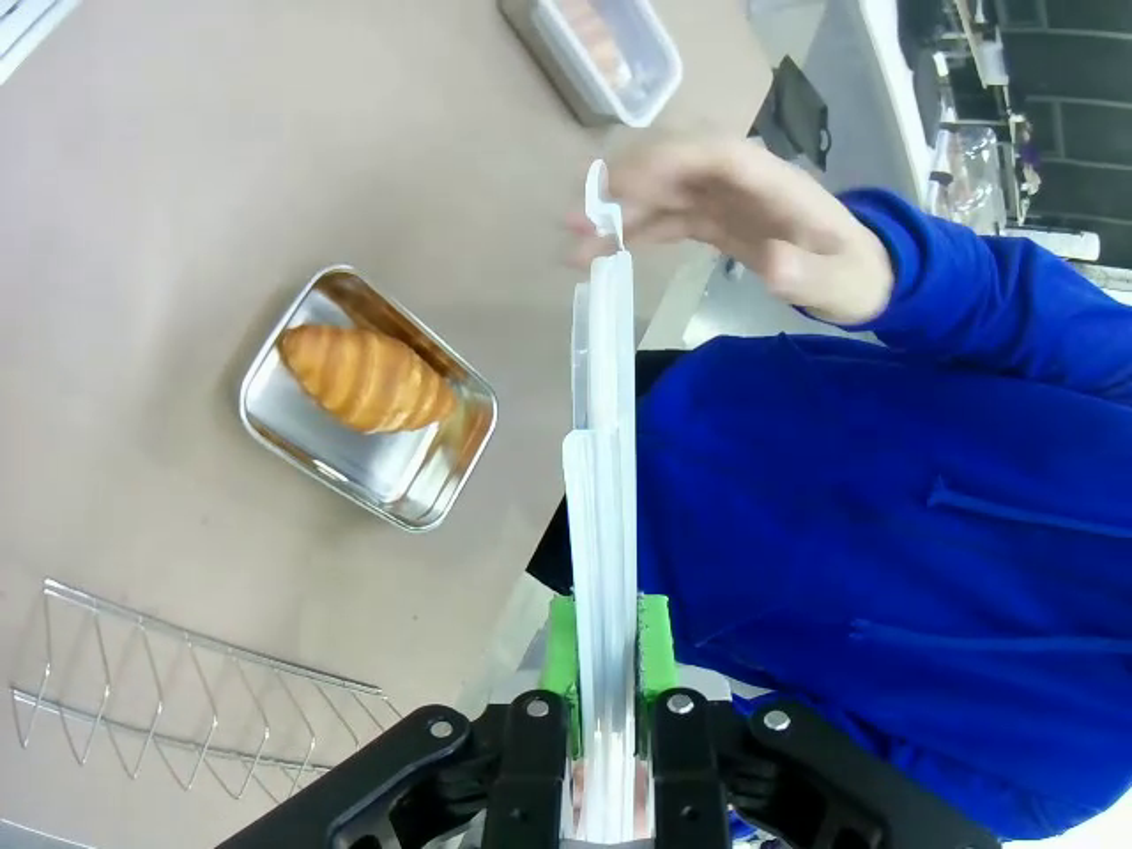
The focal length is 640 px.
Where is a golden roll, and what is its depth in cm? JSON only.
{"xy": [363, 375], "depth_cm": 42.2}
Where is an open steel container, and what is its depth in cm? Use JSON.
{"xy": [375, 464], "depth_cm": 48.6}
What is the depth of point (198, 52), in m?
0.32
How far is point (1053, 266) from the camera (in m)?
0.40
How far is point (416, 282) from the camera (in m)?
0.48
